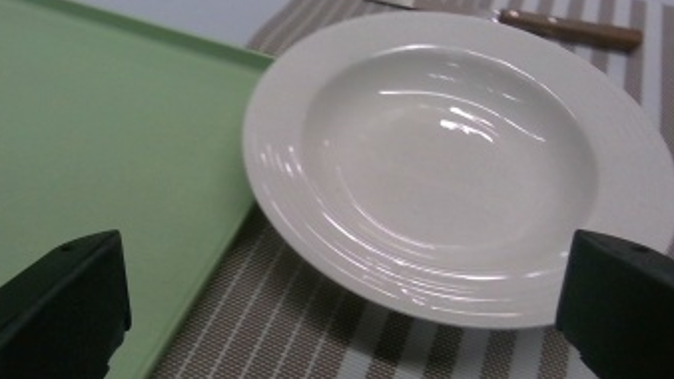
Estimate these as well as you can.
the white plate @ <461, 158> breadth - 21.4 cm
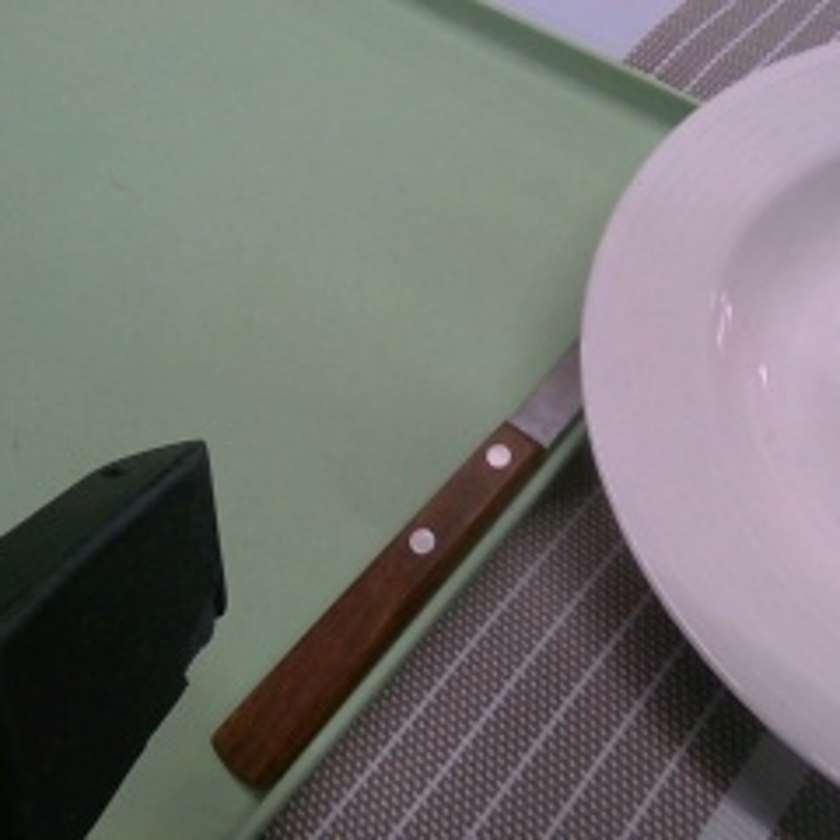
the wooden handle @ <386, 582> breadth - 1.6 cm
